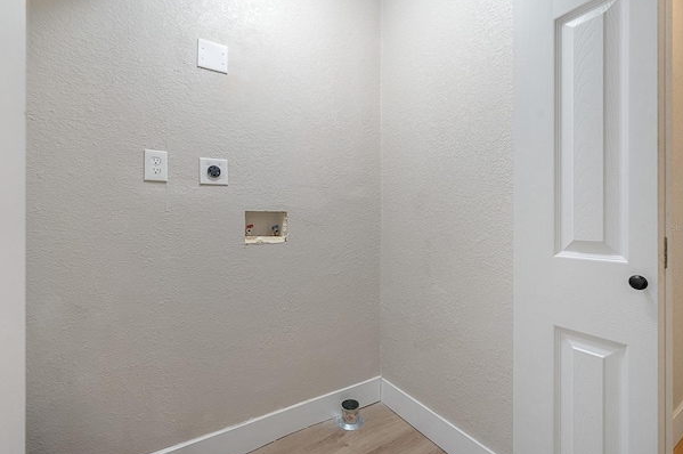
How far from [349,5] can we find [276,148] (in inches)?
35.3

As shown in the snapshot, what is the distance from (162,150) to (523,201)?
1.35 meters

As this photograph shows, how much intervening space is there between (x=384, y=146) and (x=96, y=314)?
4.88ft

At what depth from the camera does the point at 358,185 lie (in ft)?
5.83

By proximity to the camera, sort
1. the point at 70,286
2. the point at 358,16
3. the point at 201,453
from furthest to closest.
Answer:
the point at 358,16
the point at 201,453
the point at 70,286

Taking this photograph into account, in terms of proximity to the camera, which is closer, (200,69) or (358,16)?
(200,69)

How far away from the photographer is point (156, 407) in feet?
4.29

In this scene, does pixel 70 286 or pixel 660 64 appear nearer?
pixel 660 64

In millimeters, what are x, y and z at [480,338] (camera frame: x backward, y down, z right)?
(-1316, 448, 563)

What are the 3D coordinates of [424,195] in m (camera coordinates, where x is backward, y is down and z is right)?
(-1.57, -0.15, 0.40)

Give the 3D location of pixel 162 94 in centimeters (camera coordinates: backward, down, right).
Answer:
(-129, -52, -70)

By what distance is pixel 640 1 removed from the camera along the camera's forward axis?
85cm

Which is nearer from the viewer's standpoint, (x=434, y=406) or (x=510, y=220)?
(x=510, y=220)

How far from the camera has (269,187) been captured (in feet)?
5.00

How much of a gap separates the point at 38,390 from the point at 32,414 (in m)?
0.08

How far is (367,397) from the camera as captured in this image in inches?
71.3

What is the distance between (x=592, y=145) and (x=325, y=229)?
112cm

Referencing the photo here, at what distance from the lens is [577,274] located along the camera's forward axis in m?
0.99

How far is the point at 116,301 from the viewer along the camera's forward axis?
123 cm

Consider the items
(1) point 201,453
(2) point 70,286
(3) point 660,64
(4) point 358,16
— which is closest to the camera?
(3) point 660,64

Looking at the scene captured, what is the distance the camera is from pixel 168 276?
1312mm

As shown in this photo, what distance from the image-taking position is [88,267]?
3.89ft

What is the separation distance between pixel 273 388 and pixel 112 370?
2.16 feet
